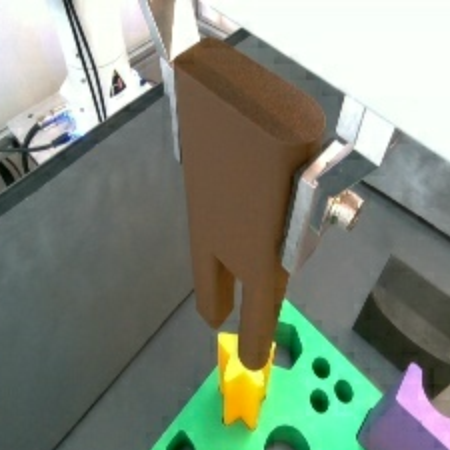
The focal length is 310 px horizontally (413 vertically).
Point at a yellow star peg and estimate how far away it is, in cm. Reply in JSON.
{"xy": [245, 391], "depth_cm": 29.9}
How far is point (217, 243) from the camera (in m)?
0.170
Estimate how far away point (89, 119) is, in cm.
57.0
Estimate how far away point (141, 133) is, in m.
0.446
